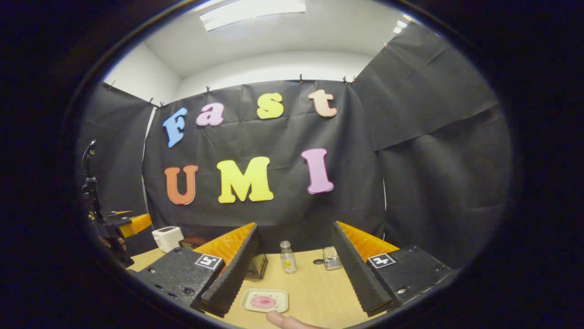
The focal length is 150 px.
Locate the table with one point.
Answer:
[315,292]

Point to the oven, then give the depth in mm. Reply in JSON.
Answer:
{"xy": [255, 267], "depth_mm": 424}

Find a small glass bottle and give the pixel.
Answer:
(287,258)

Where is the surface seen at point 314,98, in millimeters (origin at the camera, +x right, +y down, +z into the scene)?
(167, -615, 1042)

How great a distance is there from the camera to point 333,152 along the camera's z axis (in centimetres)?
94.0

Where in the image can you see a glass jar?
[332, 258]

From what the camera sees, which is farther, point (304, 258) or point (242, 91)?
point (242, 91)

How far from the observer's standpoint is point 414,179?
612 mm

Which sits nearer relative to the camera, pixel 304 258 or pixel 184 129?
pixel 304 258

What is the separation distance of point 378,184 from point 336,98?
2.731 ft

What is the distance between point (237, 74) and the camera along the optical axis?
47.70 inches

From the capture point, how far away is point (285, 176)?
909 mm

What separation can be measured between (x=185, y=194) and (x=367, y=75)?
1.72 m

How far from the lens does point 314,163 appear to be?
3.032 ft

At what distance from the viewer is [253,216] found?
837mm

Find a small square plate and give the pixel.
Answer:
[264, 300]

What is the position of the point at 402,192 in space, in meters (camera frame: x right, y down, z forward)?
(0.664, 0.170, 0.703)

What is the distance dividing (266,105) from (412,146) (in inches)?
41.08

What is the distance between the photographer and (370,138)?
0.97m

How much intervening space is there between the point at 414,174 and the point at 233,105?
1.35 meters

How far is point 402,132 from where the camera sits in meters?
0.68
